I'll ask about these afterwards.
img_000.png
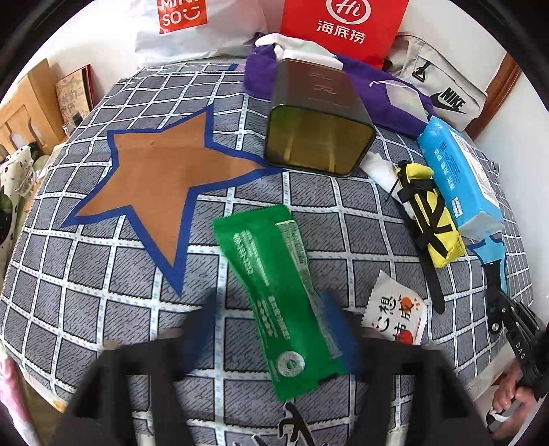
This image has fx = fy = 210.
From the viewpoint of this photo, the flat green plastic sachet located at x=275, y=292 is twelve centimetres away.
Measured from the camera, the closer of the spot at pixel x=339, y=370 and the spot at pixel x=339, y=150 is the spot at pixel x=339, y=370.
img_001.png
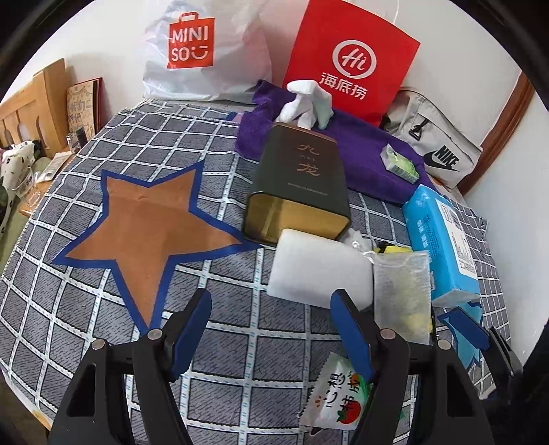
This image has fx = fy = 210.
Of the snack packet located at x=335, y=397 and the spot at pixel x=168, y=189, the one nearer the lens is the snack packet located at x=335, y=397.
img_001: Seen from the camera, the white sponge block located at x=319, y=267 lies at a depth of fifteen centimetres.
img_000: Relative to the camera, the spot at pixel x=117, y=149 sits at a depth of sixteen centimetres.
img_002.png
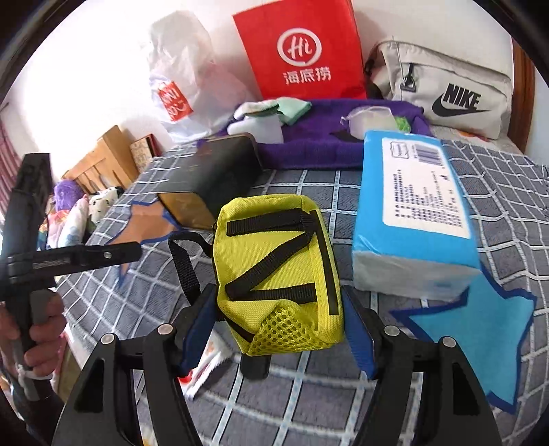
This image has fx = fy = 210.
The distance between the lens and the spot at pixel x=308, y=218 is fourteen centimetres.
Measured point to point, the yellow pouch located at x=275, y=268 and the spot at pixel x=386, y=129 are twenty-seven centimetres apart.
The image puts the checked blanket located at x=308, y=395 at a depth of eleven centimetres.
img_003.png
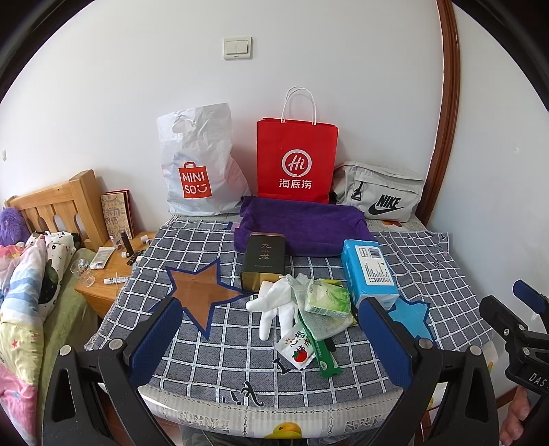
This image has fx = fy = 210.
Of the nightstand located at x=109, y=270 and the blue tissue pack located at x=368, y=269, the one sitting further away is the nightstand.
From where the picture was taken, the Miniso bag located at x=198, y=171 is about fifty centimetres away.
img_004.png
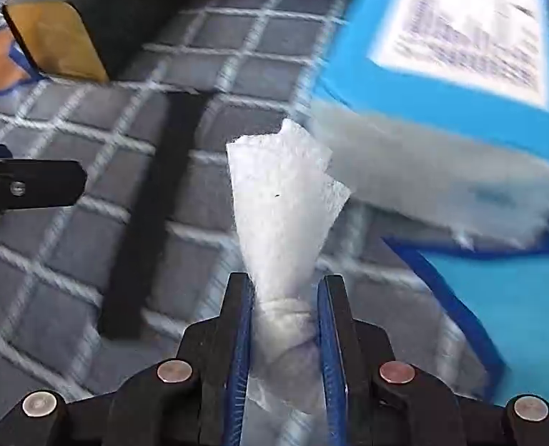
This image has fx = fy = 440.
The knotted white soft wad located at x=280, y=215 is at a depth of twelve centimetres.
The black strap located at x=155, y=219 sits nineteen centimetres from the camera.
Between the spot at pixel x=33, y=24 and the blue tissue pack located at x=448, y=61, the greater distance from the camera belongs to the spot at pixel x=33, y=24.
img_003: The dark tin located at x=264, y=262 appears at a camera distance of thirty-nine centimetres.
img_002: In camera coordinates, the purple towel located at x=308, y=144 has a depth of twenty-four centimetres.
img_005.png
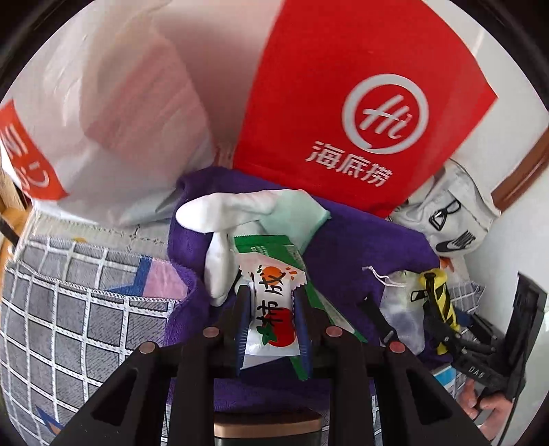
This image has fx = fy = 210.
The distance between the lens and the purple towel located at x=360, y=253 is twenty-five centimetres.
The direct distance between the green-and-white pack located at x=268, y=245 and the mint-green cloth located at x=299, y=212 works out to five centimetres.
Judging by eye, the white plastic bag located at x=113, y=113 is seven centimetres from the camera.
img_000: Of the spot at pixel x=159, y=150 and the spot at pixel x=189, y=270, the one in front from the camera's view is the spot at pixel x=189, y=270.
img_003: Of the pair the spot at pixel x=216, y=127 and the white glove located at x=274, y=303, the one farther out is the spot at pixel x=216, y=127.
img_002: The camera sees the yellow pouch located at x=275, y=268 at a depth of twelve centimetres.
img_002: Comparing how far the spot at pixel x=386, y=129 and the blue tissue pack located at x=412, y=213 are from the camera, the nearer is the blue tissue pack located at x=412, y=213.
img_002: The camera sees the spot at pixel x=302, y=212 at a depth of fourteen centimetres.
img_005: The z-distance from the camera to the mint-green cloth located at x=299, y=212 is twenty-one centimetres.
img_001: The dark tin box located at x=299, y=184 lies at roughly fifteen centimetres from the camera.
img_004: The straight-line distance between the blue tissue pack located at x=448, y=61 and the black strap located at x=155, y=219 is thirteen centimetres.
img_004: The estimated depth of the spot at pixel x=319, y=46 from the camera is twenty-three centimetres.
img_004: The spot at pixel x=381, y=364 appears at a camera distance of eight centimetres.
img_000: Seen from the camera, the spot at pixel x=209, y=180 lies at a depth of sixteen centimetres.
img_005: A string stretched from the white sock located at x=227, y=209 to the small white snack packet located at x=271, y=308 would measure nine centimetres.
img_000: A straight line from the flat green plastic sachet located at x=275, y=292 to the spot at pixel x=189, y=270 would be six centimetres long.
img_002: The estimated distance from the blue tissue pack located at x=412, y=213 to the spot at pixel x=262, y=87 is forty-three centimetres.
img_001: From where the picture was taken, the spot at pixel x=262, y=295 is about sixteen centimetres away.
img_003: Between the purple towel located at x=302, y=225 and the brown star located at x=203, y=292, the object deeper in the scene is the purple towel.
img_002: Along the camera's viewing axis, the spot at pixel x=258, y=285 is eleven centimetres out.
